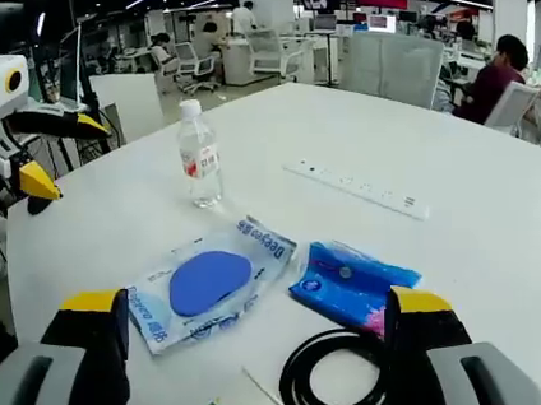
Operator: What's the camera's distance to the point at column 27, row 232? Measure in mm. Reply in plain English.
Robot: Its depth is about 399 millimetres.
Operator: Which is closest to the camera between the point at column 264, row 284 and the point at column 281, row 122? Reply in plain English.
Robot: The point at column 264, row 284 is nearer.
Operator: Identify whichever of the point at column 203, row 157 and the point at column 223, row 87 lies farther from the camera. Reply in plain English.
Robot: The point at column 223, row 87 is further away.
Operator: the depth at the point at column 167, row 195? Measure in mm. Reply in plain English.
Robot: 495 millimetres from the camera.
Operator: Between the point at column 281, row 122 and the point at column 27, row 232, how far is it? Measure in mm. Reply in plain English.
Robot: approx 723 millimetres
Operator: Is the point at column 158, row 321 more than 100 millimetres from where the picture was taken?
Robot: Yep
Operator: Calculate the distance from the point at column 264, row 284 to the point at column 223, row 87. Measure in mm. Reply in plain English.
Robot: About 4272 millimetres, straight-line.
